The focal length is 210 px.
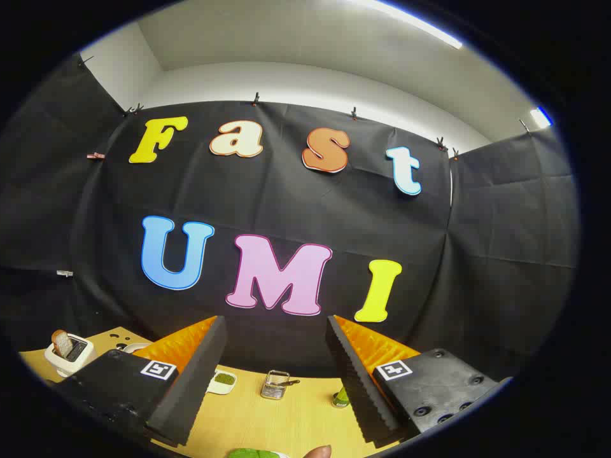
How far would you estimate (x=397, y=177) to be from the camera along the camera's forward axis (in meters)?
0.806

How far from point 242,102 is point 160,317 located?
122.3cm

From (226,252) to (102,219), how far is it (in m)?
0.727

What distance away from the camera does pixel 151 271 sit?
0.658 metres

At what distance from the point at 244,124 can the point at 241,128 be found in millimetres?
29

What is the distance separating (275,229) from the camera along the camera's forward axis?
2.418 ft

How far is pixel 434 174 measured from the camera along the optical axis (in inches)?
33.03

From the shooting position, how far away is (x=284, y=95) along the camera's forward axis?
89.7 cm

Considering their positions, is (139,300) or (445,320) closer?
(139,300)

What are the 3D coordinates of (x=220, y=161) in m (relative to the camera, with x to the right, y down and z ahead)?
(-0.340, -0.322, 0.766)

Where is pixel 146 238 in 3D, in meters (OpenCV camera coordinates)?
(-0.651, 0.040, 0.677)

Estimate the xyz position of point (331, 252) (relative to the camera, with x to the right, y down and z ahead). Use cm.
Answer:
(9.6, 9.7, 74.1)

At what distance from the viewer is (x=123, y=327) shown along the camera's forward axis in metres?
0.603

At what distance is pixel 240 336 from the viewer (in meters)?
0.652

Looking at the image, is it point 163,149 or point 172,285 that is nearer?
point 172,285

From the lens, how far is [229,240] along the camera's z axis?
0.712 metres

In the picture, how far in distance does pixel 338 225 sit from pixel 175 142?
2.805ft

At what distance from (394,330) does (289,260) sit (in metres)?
0.569

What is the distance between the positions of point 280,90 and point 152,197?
923mm

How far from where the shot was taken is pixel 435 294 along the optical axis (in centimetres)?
75.4
